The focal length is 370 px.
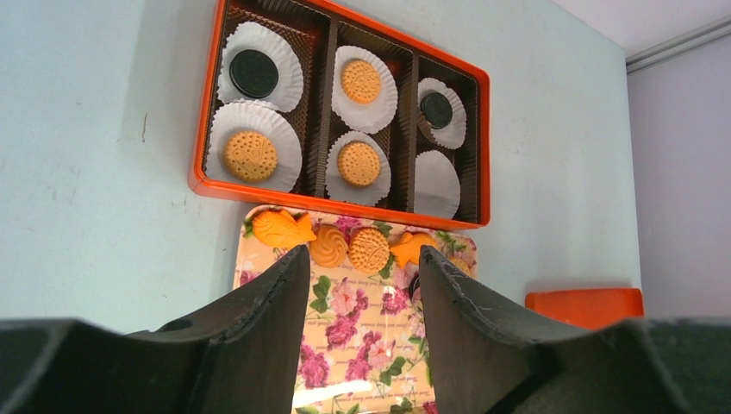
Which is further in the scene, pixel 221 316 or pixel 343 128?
pixel 343 128

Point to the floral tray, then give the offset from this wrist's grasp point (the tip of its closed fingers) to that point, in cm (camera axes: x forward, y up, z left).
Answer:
(361, 336), offset (24.1, -11.7, 0.5)

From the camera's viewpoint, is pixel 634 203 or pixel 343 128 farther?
pixel 634 203

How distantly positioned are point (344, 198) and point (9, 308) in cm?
27.5

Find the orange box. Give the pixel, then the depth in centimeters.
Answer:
(199,164), 28.2 centimeters

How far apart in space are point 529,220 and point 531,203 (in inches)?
1.04

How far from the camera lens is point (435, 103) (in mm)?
468

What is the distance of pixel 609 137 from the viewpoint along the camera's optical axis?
716 mm

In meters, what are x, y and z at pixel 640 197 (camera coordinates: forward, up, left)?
(0.788, 0.024, -0.585)

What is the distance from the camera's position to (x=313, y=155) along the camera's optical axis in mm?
354

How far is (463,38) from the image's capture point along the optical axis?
1.743 feet

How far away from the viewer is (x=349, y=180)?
39.5cm

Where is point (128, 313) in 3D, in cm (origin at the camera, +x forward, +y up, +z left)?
(29.2, -8.4, 19.0)

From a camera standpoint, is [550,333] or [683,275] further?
[683,275]

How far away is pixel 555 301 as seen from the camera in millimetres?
566

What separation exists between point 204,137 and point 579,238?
0.601 metres

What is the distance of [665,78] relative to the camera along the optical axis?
0.774 metres

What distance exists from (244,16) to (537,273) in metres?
0.514

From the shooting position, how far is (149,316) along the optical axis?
11.79 inches
